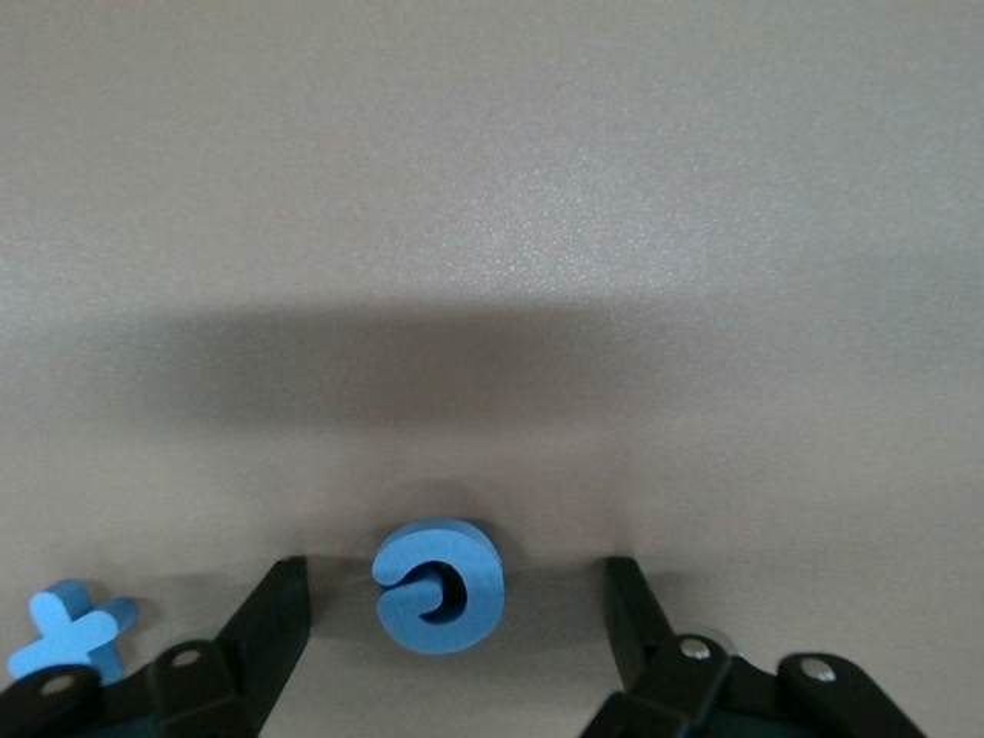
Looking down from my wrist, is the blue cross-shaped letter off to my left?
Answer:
Yes
